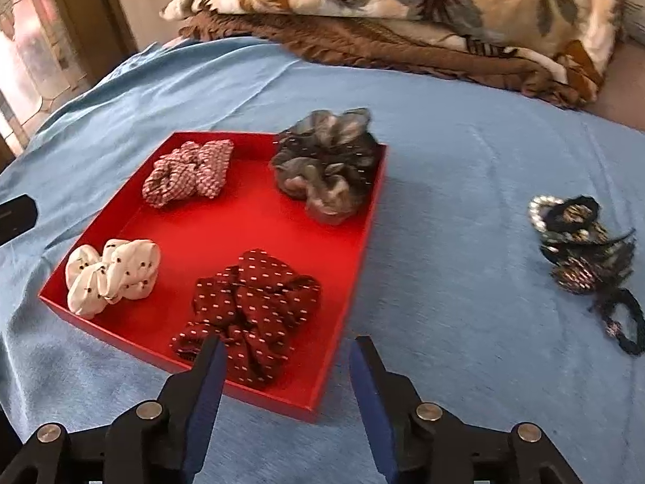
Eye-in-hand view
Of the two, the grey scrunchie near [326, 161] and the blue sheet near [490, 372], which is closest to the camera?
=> The blue sheet.
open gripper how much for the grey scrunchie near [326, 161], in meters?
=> ~0.096 meters.
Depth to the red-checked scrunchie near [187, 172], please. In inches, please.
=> ~12.7 inches.
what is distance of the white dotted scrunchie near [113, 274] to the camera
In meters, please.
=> ~0.216 meters.
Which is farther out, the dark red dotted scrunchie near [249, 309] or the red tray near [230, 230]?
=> The red tray.
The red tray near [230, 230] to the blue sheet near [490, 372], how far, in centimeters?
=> ~23.3 centimeters.
